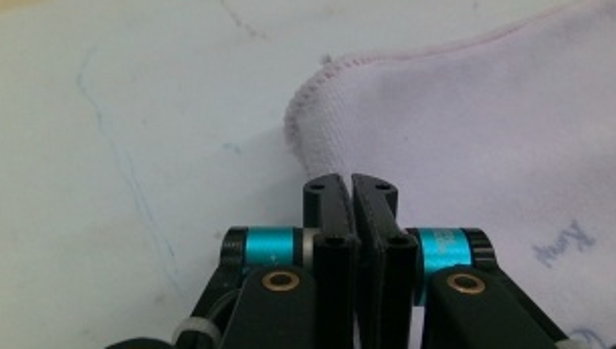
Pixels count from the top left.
1. Please tell me the depth of the spot at 518,122 as seen from the camera. Answer in mm.
approximately 168mm
2. Is it the spot at 301,261 or the spot at 138,128 that's closer to the camera?
the spot at 301,261
3. Which is farther from the spot the photo was taken from, the spot at 518,259 or the cloth at 530,122?
the cloth at 530,122
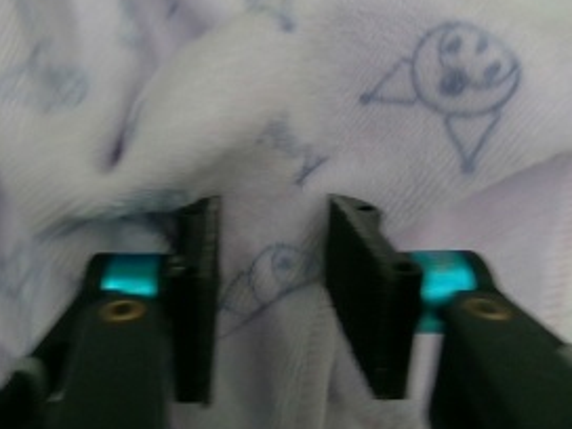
4. Please tell me the depth of the spot at 377,85 as seen from the camera. Answer in mm.
approximately 119mm
5. Which is farther from the spot the photo was taken from, the spot at 55,17 or the spot at 249,219?
the spot at 55,17
